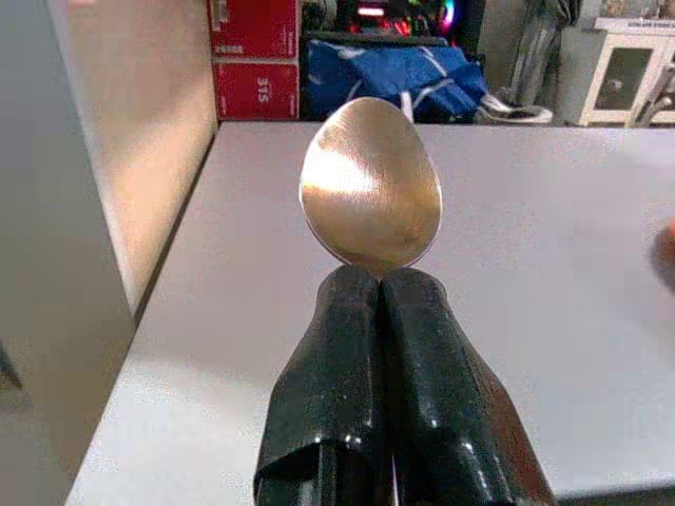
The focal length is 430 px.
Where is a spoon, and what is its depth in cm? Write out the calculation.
Pixel: (370, 199)
Endpoints: (305, 215), (431, 161)
Span in pixels = sqrt((431 - 305)^2 + (215 - 161)^2) = 137 px
Physical span: about 4.3 cm
Distance = focal length * physical span / span in pixels = 430 * 4.3 / 137 = 13.5 cm
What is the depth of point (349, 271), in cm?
9.4
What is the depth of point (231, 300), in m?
0.276
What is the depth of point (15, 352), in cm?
27.3
